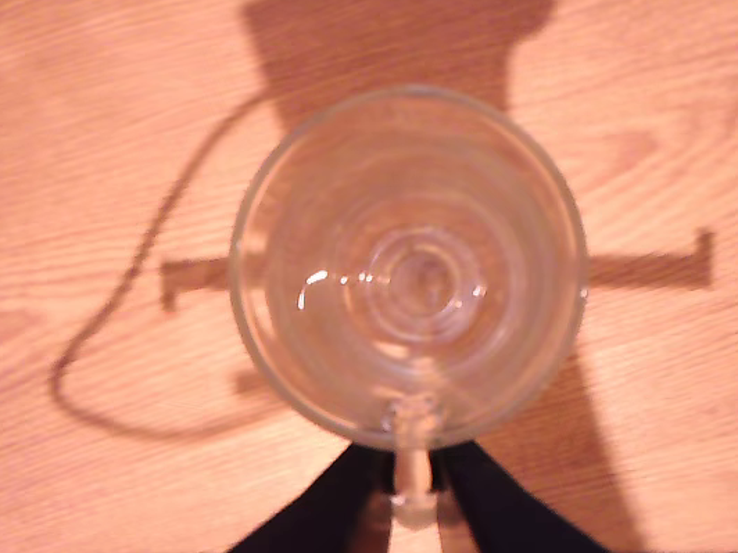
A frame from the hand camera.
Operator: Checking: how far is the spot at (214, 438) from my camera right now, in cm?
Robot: 23.6cm.
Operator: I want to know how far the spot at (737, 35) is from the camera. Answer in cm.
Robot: 20.6cm.
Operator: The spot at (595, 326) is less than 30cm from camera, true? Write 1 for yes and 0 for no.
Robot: 1
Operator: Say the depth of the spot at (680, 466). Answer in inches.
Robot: 8.3in.
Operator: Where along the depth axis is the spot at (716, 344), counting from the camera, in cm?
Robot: 20.9cm.
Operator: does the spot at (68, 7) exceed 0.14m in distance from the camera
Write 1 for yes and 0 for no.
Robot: 1
